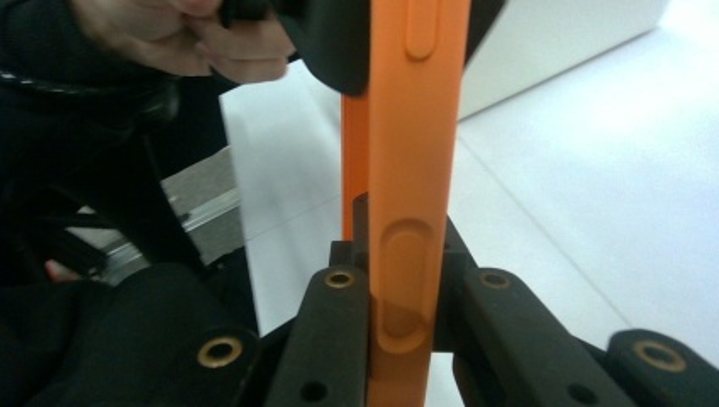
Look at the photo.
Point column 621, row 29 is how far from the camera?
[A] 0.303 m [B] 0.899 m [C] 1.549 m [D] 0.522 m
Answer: A
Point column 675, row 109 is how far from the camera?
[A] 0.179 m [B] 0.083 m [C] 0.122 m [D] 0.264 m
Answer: D
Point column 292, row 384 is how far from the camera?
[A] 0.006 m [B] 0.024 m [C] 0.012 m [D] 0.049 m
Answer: D
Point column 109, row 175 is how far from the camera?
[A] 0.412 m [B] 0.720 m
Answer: A
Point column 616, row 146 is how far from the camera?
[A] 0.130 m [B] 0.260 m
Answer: B
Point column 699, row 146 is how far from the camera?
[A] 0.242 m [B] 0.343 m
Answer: A
